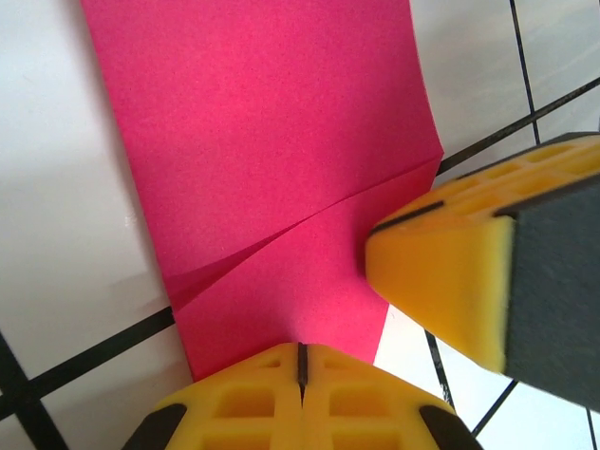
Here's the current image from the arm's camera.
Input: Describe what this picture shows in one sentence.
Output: Yellow and black gripper fingers are close to a folded pinkish-red sheet lying on a white surface with a grid of dark lines.
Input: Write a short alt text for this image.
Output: A bright pink folded sheet on a white tiled surface, seen past yellow gripper fingers.
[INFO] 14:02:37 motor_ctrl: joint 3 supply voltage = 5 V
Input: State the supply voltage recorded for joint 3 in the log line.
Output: The log line records a supply voltage of 5 V for joint 3.
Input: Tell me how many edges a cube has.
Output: A cube has 12 edges.
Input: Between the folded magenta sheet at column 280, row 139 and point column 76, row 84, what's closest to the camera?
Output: point column 76, row 84
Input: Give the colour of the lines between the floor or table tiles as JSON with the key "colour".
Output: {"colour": "black"}
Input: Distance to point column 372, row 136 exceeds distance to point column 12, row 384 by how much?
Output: about 4.6 centimeters
